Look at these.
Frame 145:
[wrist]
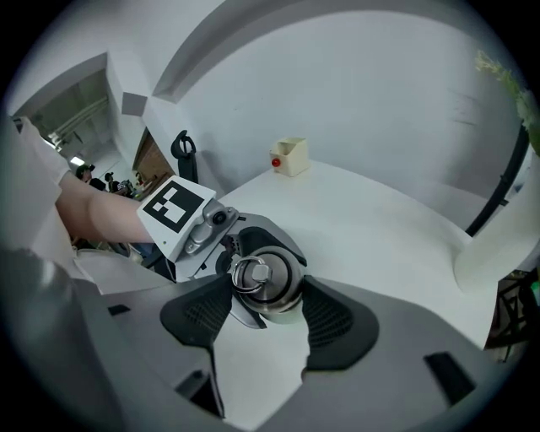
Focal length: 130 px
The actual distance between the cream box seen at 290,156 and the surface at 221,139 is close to 74.1 centimetres.
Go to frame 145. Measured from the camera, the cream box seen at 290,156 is 39.9 centimetres away.
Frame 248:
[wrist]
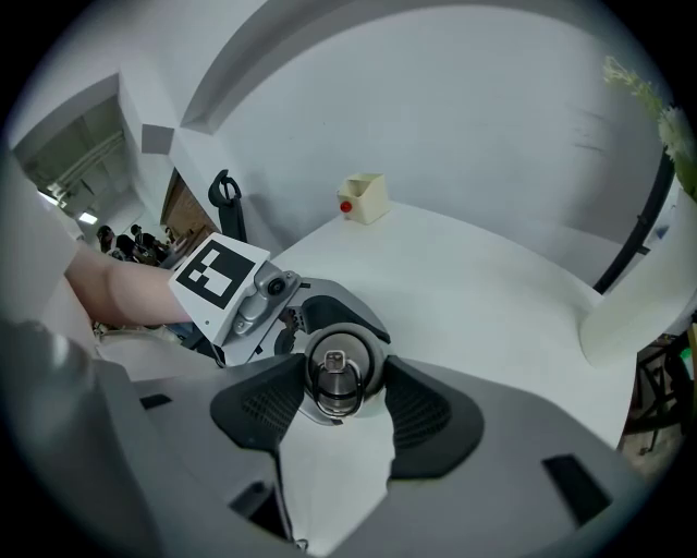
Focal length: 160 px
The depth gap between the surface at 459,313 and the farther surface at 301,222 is 77.8 centimetres.
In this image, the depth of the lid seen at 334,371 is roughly 8.2 centimetres.
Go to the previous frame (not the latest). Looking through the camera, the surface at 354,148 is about 50.2 centimetres away.
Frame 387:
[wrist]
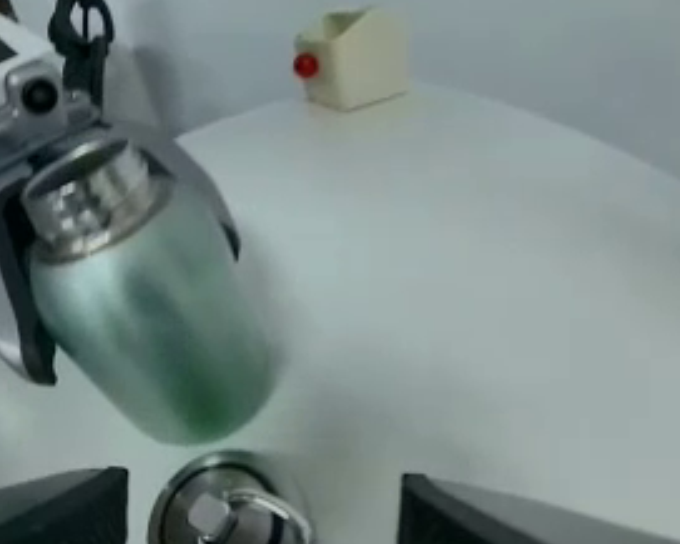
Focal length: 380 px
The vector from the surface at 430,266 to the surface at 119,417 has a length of 20.0 centimetres.
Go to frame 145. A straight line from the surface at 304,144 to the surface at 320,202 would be 22.2 centimetres long.
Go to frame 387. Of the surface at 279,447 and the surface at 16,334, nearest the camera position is the surface at 16,334.
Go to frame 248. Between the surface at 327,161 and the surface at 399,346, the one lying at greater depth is the surface at 327,161.
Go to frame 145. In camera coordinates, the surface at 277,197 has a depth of 40.1 centimetres.
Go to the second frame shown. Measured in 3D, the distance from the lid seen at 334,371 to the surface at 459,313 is 22.9 centimetres.
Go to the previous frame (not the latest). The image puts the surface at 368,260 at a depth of 36.0 centimetres.
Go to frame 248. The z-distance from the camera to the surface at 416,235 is 36.5 centimetres.
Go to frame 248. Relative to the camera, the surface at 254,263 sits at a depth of 14.3 centimetres.
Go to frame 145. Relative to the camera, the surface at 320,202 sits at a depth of 33.0 centimetres.
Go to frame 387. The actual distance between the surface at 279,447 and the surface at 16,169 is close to 18.0 centimetres.
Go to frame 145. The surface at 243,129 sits 71.2 centimetres from the camera.
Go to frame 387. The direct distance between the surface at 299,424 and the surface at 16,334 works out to 12.2 centimetres.
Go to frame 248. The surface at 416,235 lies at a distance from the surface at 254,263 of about 34.3 centimetres.
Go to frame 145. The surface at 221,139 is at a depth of 85.9 centimetres.
